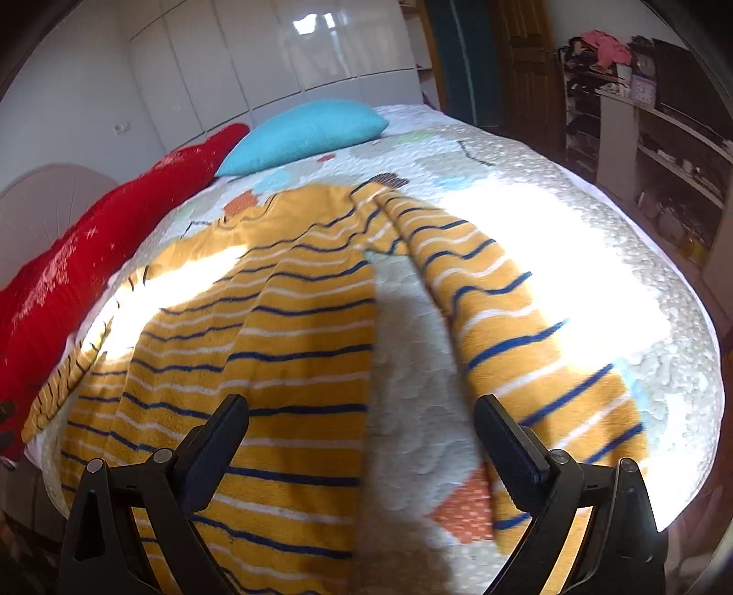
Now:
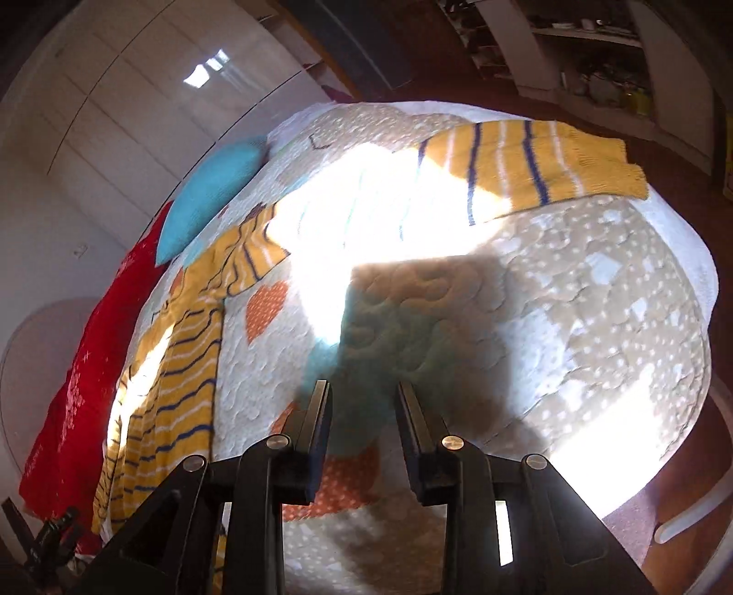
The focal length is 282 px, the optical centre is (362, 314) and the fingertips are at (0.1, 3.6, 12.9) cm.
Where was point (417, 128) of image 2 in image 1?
[593, 208]
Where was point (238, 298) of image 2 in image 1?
[400, 262]
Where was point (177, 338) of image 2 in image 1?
[275, 267]
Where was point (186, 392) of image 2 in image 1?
[306, 347]
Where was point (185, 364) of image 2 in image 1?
[296, 307]
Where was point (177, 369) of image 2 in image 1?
[282, 309]
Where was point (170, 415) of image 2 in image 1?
[259, 367]
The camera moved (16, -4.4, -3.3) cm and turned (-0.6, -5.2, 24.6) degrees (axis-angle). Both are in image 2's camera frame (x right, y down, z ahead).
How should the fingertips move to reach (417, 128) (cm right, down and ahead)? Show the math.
In image 1: (593, 208)
Lens distortion: too large to triangulate
Estimated depth ≈ 24.2 cm
Right of the camera ≈ 5.7 cm
Down from the camera ≈ -19.3 cm
From the fingertips = (right, down, depth) - fingertips = (5.7, -19.3, 24.2) - (0.1, 3.6, 12.9) = (5.6, -22.9, 11.3) cm
Between the fingers? no
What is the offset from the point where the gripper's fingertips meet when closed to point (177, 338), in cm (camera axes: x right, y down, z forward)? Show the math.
In image 1: (275, 267)
Lens distortion: too large to triangulate
Estimated depth ≈ 28.3 cm
Right of the camera ≈ -21.9 cm
Down from the camera ≈ 2.9 cm
From the fingertips = (right, down, depth) - fingertips = (-21.9, 2.9, 28.3) - (0.1, 3.6, 12.9) = (-22.0, -0.7, 15.4) cm
Between the fingers? no
